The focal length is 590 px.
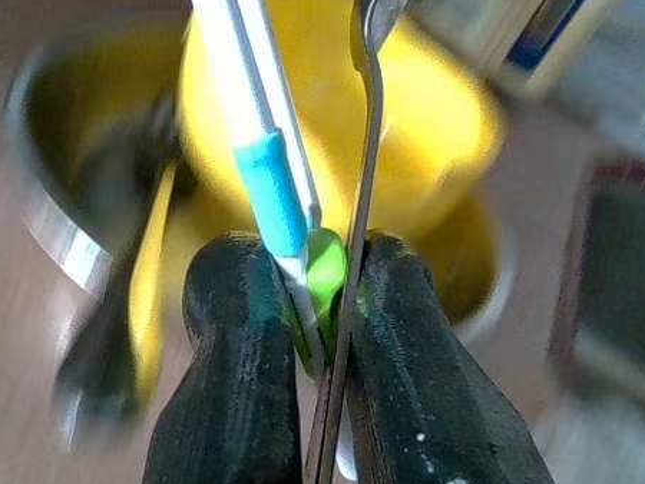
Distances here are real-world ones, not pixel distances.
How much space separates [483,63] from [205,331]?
12.68 inches

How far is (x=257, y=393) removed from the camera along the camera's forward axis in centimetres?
6.5

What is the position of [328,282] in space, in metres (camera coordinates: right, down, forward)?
(0.001, 0.006, 0.089)

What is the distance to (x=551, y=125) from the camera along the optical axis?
0.406m

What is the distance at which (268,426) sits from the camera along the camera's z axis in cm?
6.2

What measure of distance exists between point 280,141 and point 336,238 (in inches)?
0.77

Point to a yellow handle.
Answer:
[146, 301]

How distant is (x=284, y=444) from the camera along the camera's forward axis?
62 millimetres

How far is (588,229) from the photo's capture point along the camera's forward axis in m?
0.328

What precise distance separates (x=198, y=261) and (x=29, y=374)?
78mm

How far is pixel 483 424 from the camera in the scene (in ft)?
0.205

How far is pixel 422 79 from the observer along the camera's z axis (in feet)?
0.706

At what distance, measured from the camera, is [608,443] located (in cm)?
16.7

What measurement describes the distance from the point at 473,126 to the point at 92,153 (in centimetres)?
12.9

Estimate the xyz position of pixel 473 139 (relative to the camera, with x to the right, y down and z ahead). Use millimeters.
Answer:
(50, -34, 197)

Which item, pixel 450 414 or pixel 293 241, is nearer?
pixel 450 414

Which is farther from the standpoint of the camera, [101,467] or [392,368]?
[101,467]

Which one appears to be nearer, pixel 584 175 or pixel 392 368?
pixel 392 368
